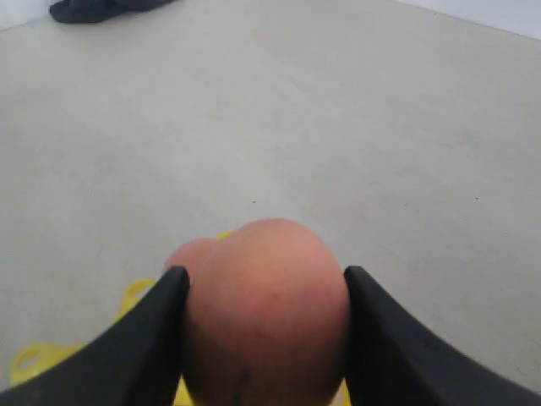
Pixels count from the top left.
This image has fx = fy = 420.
How far is the held egg at column 265, row 312 from where the picture was taken? (in cm) Leave out the unit. Answer: 8.9
In this picture, how far from the camera is the point at column 62, row 73? (in cm) Leave out the unit. Answer: 52.1
i need the depth for the point at column 67, row 202
(in cm) Leave out the unit. Answer: 32.3
